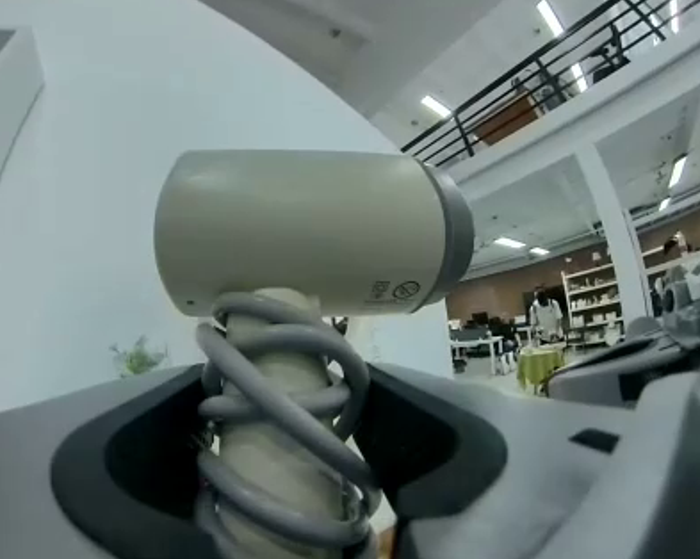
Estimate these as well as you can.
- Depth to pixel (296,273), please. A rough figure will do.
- around 97 mm
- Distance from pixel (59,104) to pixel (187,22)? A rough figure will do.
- around 776 mm
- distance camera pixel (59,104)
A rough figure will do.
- around 415 mm
